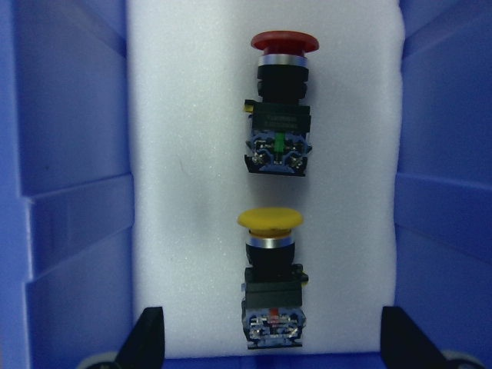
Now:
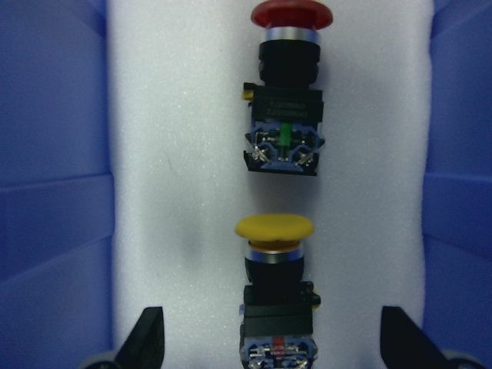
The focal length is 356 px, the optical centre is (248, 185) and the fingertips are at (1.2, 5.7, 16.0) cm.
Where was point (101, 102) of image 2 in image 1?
[122, 113]
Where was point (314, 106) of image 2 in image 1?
[303, 119]
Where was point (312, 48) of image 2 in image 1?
[302, 71]
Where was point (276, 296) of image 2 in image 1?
[272, 275]
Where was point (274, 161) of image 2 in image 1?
[270, 164]
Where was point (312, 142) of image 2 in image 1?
[301, 149]
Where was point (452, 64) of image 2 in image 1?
[418, 83]
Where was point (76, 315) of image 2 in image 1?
[102, 296]
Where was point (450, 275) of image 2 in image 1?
[416, 258]
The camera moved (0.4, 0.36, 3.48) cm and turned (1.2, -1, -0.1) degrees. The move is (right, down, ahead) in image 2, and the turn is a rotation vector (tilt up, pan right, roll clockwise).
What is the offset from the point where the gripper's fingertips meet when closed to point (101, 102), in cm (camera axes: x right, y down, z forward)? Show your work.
Match in image 1: (122, 113)
Lens distortion: small
Without the rotation = (122, 113) rotated by (-1.2, 1, 0.1) degrees = (130, 121)
Shift in x = 130 - 101 = 29 px
Pixels from centre = 130 - 248 = -118 px
Depth = (focal length · move right - pixels from centre · move ahead) / shift = (356 · 0.4 - (-118) · 3.48) / 29 = (142.4 - (-410.64)) / 29 = 553.04 / 29 = 19.1 cm
Right of the camera = (x - centre x) · depth / focal length = (101 - 248) · 19.1 / 356 = -7.9 cm
Down from the camera = (y - centre y) · depth / focal length = (102 - 185) · 19.1 / 356 = -4.5 cm
From the fingertips = (right, down, depth) - fingertips = (-7.9, -4.5, 19.1) - (1.2, 5.7, 16.0) = (-9.1, -10.2, 3.1) cm
Would closing now pinch that exact spot? no
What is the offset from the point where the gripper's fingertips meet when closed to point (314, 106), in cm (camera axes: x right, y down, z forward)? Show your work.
Match in image 1: (303, 119)
Lens distortion: small
Without the rotation = (303, 119) rotated by (-1.2, 1, 0.1) degrees = (309, 127)
Shift in y = 127 - 106 = 21 px
Pixels from centre = 127 - 185 = -58 px
Depth = (focal length · move down - pixels from centre · move ahead) / shift = (356 · 0.36 - (-58) · 3.48) / 21 = (128.16 - (-201.84)) / 21 = 330 / 21 = 15.7 cm
Right of the camera = (x - centre x) · depth / focal length = (314 - 248) · 15.7 / 356 = 2.9 cm
Down from the camera = (y - centre y) · depth / focal length = (106 - 185) · 15.7 / 356 = -3.5 cm
From the fingertips = (right, down, depth) - fingertips = (2.9, -3.5, 15.7) - (1.2, 5.7, 16.0) = (1.7, -9.2, -0.3) cm
Would closing now pinch that exact spot? no
